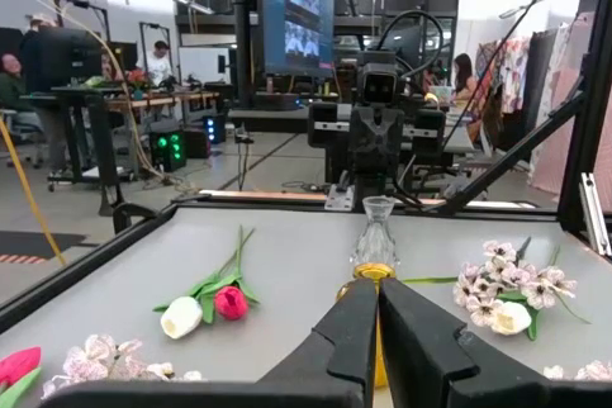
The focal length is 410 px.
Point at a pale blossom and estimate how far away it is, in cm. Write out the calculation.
Position in the image: (510, 316)
Opposite edges: (511, 302), (511, 335)
Apparent size = 335 - 302 = 33 px
Physical size ≈ 3.3 cm
Depth = focal length · physical size / apparent size = 410 · 3.3 / 33 = 41.0 cm
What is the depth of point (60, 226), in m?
2.884
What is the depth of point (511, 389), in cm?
4.2
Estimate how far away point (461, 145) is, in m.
1.256
